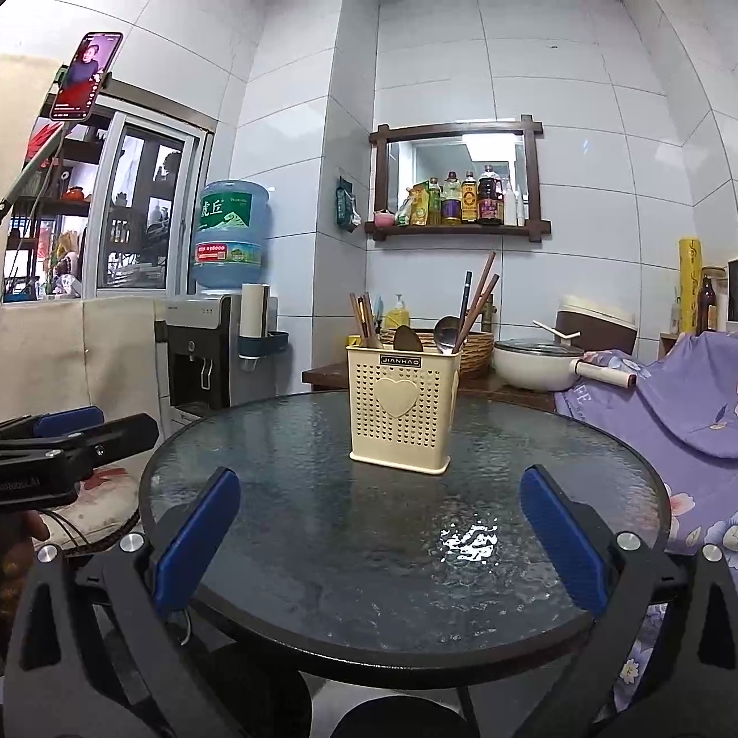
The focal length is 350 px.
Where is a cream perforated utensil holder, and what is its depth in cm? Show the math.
Location: (402, 393)
Edges: (350, 407), (452, 414)
Span in pixels = √((452 - 350)² + (414 - 407)²) = 102 px
Physical span ≈ 13.4 cm
Distance from the camera = focal length × physical span / span in pixels = 350 × 13.4 / 102 = 46.0 cm
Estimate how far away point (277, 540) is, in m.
0.281
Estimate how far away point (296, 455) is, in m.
0.481
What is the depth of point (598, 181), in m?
1.066
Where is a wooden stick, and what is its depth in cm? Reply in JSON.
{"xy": [478, 308], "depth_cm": 42.9}
